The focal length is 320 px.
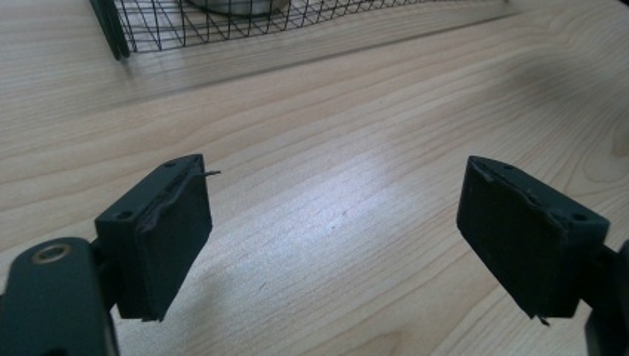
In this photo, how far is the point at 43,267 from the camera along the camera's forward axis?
61 millimetres

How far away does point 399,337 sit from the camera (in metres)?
0.127

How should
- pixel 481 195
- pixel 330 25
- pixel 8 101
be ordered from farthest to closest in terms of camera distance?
1. pixel 330 25
2. pixel 8 101
3. pixel 481 195

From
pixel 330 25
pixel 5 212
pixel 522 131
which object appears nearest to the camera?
pixel 5 212

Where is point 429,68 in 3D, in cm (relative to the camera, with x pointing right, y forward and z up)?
(8.3, 23.3, 7.9)

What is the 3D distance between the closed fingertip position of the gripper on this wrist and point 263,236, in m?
0.048

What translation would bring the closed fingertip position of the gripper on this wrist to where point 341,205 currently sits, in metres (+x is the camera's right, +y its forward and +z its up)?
(0.003, 0.044, -0.011)

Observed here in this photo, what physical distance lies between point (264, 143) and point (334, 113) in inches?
1.87

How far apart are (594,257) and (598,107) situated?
25.9cm

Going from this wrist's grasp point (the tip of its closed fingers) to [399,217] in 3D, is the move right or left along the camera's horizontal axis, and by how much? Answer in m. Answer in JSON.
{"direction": "right", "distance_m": 0.032}

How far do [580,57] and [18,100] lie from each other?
1.364 feet

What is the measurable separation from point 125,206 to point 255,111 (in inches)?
4.51

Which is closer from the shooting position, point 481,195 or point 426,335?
point 481,195

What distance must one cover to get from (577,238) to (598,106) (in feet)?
0.863

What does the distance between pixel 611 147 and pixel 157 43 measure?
0.310 meters

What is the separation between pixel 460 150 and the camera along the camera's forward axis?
0.192 m

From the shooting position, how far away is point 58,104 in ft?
0.505

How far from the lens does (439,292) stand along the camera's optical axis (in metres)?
0.140

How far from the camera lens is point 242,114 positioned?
0.174 metres

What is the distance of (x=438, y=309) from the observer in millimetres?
136

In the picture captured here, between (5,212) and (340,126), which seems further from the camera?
(340,126)

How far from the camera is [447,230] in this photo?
15.9cm

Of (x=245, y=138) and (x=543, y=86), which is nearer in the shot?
(x=245, y=138)

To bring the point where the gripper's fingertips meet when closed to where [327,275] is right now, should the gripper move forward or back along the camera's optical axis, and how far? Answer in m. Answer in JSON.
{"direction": "forward", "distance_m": 0.024}

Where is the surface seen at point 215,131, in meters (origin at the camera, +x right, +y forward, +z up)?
(-0.050, 0.164, 0.024)

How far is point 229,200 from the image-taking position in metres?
0.145

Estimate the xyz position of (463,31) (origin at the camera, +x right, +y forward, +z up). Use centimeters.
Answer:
(12.7, 27.3, 12.5)
